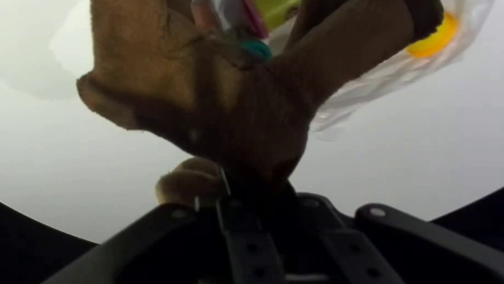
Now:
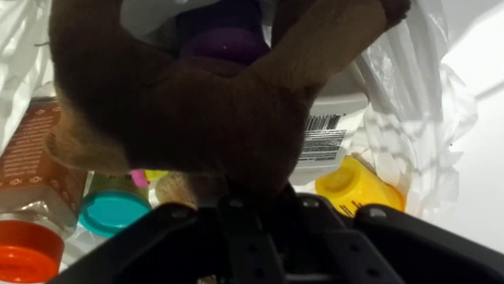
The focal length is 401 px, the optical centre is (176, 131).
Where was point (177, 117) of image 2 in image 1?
moved
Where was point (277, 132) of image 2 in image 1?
moved
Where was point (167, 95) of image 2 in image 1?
moved
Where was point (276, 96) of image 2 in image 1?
moved
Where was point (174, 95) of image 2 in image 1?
moved
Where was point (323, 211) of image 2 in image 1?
on the gripper
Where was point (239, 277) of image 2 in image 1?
on the gripper
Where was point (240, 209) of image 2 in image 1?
on the gripper
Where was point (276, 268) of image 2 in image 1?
on the gripper
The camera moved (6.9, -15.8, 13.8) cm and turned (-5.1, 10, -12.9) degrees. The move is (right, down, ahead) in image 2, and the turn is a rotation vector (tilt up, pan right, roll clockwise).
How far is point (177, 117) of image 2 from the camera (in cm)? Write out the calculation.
In image 1: it moved, so can't triangulate
Depth by eye ≈ 13.7 cm
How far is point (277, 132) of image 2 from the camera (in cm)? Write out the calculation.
In image 1: it moved, so can't triangulate
Depth by eye ≈ 13.4 cm
